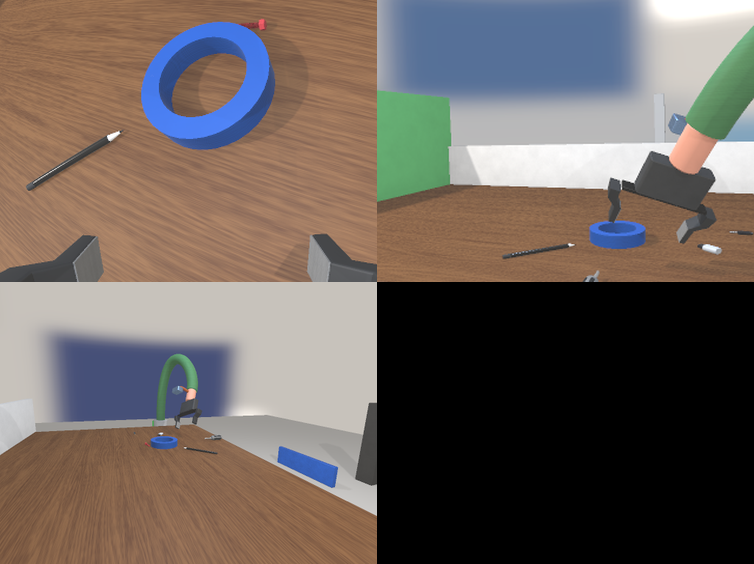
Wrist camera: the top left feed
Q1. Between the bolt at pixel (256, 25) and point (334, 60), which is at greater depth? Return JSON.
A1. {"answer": "bolt at pixel (256, 25)"}

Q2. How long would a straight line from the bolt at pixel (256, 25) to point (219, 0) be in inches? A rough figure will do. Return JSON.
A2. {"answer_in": 3}

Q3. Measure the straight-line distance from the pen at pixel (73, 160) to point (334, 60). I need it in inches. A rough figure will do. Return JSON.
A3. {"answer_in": 10}

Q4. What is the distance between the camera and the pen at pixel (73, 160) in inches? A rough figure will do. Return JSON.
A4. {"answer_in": 12}

